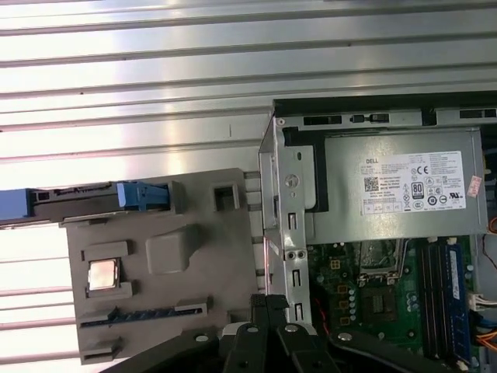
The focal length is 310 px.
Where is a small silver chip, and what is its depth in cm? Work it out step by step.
Pixel: (102, 272)
Opposite edges: (88, 276), (117, 273)
Size in pixels = sqrt((117 - 88)**2 + (276 - 273)**2) = 29 px
Actual size ~ 3.4 cm
Depth = focal length * actual size / size in pixels = 310 * 3.4 / 29 = 36.3 cm
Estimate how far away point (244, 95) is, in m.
0.38
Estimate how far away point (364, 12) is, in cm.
39.3
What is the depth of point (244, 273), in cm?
36.8
